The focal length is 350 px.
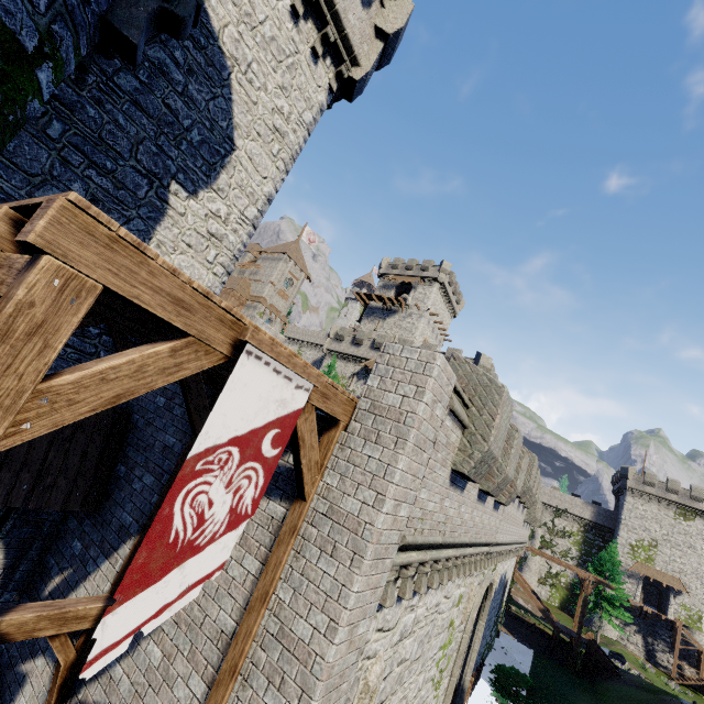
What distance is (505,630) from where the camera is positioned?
3325 centimetres

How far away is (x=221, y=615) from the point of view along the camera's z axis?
4777 mm

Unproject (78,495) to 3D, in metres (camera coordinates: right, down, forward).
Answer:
(-5.09, 2.67, 6.55)

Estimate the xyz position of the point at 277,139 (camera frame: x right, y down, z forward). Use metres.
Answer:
(-2.07, -5.92, 9.80)

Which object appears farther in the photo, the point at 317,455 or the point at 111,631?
the point at 317,455

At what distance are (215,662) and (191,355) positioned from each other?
4.26 meters

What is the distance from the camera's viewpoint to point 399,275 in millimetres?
53938

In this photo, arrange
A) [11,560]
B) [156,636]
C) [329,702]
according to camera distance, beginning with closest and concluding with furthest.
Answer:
1. [329,702]
2. [156,636]
3. [11,560]

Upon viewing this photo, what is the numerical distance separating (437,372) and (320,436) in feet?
6.43

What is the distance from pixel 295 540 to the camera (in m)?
4.75

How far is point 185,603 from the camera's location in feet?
10.5

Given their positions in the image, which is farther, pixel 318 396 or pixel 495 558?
pixel 495 558

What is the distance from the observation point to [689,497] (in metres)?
48.5

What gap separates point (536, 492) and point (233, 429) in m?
20.5

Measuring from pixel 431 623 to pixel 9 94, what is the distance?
13.3 meters

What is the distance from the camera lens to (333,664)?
4055mm

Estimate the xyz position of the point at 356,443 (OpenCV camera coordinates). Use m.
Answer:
(0.07, 1.29, 4.95)

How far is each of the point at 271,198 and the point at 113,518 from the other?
860 centimetres

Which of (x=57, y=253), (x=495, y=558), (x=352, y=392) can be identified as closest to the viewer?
(x=57, y=253)

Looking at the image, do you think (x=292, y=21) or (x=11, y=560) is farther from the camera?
(x=292, y=21)

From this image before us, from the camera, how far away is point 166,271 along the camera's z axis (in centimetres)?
270

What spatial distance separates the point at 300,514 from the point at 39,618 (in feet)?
12.5

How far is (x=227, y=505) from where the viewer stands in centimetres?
339
